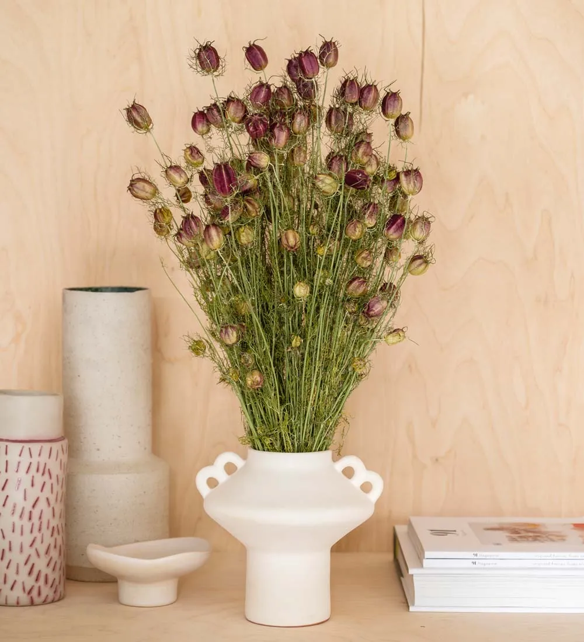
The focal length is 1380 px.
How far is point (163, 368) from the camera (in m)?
1.85
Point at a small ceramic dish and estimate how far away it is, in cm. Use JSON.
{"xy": [149, 567], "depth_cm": 154.2}
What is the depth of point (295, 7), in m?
1.82
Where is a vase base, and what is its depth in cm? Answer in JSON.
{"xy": [289, 624], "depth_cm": 150.9}
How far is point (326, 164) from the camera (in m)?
1.49
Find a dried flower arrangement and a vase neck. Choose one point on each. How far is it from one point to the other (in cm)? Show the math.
Dried flower arrangement: pixel (292, 238), depth: about 144.7 cm
Vase neck: pixel (289, 460), depth: about 150.1 cm
Gap across the image: about 23.7 cm
Depth gap = 150.1 - 144.7 = 5.4 cm
Total distance = sqrt(gap across the image^2 + depth gap^2) = sqrt(23.7^2 + 5.4^2) = 24.3 cm
